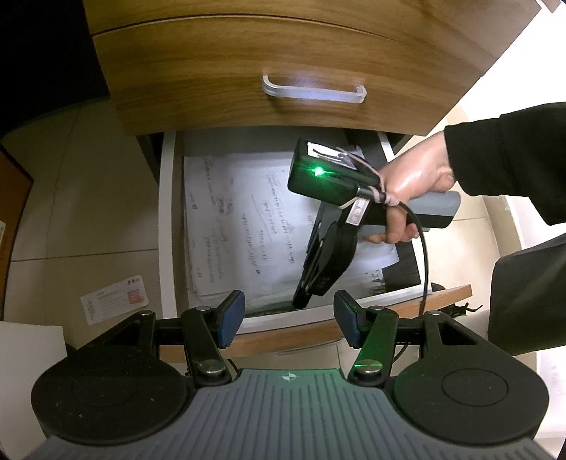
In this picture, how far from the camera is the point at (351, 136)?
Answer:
Approx. 46.5 centimeters
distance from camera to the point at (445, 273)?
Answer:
Approx. 60.5 centimeters
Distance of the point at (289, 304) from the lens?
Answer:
Approx. 36.5 centimeters
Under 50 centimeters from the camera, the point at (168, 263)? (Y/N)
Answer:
Y
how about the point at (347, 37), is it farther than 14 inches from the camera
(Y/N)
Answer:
N
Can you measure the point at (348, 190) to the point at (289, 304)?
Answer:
Approx. 21.1 centimeters
